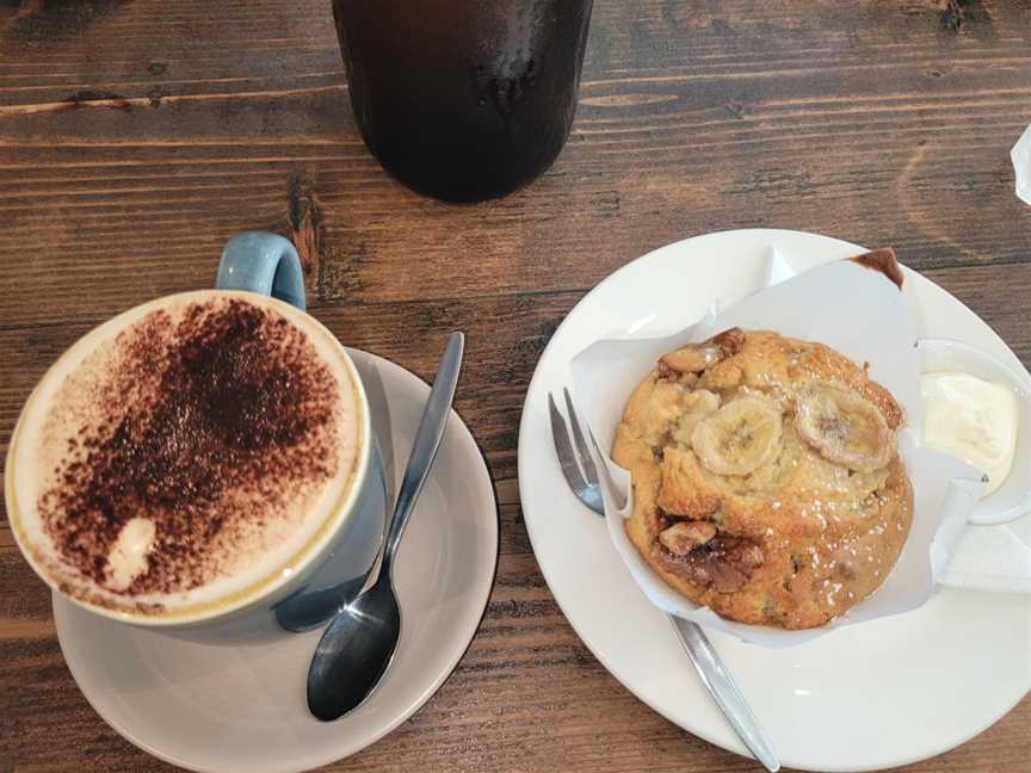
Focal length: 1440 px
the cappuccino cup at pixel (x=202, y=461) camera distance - 38.1 centimetres
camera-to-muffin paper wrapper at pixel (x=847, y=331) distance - 47.5 centimetres
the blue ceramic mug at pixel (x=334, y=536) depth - 38.1 centimetres
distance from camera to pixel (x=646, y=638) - 44.3 centimetres
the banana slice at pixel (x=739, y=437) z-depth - 44.7 centimetres
